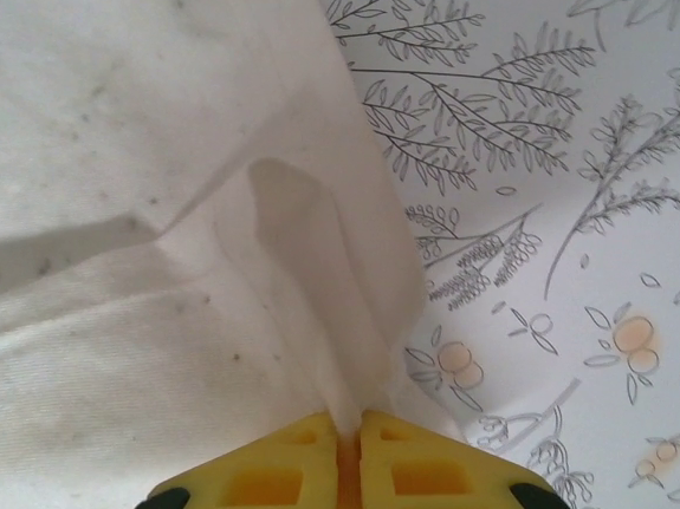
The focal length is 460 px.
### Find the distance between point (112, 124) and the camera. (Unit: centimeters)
13.3 cm from the camera.

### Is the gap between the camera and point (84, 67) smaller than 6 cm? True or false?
False

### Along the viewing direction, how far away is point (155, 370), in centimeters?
Its depth is about 14.2 cm.

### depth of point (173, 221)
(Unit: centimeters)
It's 13.8 cm away.

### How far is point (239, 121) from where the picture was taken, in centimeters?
Roughly 13.4 cm.

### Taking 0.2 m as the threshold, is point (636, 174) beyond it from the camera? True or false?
False

